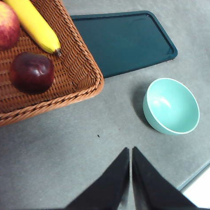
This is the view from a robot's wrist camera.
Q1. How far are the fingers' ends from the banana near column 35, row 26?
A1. 12.6 inches

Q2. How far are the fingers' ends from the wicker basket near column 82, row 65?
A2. 10.3 inches

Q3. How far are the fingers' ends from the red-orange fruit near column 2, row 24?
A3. 11.6 inches

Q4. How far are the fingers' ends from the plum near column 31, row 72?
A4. 8.8 inches

